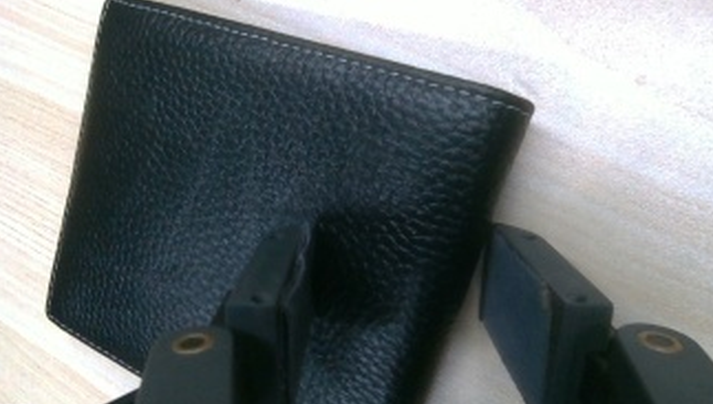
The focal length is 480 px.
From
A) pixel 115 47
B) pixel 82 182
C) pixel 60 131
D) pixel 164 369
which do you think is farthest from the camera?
pixel 60 131

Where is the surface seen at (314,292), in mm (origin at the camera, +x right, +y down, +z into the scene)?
(-8, 18, 92)

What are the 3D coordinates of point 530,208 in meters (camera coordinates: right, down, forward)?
(0.038, 0.002, 0.106)

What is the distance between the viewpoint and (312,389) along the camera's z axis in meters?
0.095

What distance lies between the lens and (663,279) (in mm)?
97

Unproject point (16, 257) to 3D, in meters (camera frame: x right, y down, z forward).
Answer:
(-0.121, 0.020, 0.168)

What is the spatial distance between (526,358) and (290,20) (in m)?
0.097

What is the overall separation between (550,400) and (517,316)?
14 millimetres

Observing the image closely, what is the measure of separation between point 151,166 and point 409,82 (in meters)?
0.072

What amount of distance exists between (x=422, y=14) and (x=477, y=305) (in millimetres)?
67

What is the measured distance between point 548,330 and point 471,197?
1.30 inches

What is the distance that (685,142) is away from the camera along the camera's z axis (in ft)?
0.311

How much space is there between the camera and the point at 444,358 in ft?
0.376

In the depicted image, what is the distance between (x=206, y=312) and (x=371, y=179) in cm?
4.6

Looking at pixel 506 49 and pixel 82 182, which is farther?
pixel 82 182

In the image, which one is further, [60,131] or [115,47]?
[60,131]

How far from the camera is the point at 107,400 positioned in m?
0.157

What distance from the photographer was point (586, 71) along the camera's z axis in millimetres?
101

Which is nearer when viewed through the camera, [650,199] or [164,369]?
[164,369]

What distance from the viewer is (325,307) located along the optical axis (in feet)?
0.302

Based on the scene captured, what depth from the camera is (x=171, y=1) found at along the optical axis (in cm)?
13.8

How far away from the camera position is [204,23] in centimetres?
10.7

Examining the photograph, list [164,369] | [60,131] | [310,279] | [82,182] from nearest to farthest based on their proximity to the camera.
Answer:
1. [164,369]
2. [310,279]
3. [82,182]
4. [60,131]
